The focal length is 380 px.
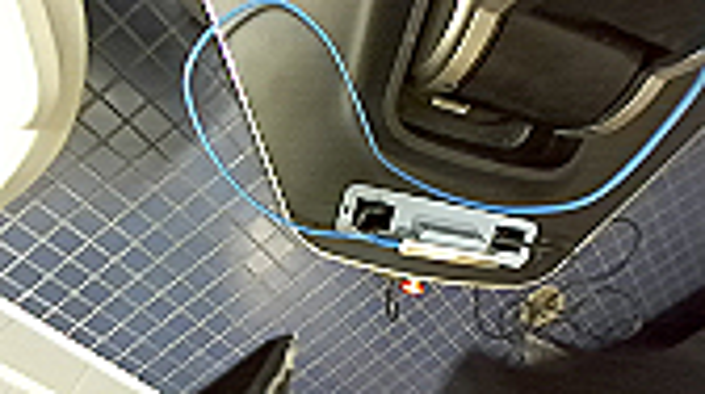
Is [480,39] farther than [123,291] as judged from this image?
No

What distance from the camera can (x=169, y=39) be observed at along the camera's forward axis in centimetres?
58.8

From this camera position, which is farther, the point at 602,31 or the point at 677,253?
the point at 677,253

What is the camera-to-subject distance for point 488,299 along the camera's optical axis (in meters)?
0.942

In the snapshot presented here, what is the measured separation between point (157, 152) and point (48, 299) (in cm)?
36.3

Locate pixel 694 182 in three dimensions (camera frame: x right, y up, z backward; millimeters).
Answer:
(856, 62, -920)

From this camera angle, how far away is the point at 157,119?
0.628 m

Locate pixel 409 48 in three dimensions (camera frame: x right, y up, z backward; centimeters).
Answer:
(5.0, 13.0, -30.5)

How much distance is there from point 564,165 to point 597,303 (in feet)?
2.822

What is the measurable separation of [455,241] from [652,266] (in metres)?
0.967

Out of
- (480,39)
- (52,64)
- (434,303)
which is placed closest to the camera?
(52,64)

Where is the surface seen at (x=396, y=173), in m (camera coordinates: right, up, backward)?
(0.048, 0.033, -0.371)

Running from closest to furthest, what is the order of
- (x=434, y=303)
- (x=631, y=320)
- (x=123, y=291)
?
(x=123, y=291), (x=434, y=303), (x=631, y=320)

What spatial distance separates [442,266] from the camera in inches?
15.60

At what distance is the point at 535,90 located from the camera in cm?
28.7

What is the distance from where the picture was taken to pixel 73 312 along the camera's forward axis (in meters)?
0.726

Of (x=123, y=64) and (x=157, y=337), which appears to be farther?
(x=157, y=337)

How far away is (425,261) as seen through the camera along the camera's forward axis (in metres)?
0.392

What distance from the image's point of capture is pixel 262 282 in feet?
2.573

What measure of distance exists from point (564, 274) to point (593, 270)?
88 millimetres

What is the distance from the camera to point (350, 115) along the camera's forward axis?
346 millimetres

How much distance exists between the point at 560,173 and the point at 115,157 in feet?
2.176

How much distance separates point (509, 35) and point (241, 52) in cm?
20.8
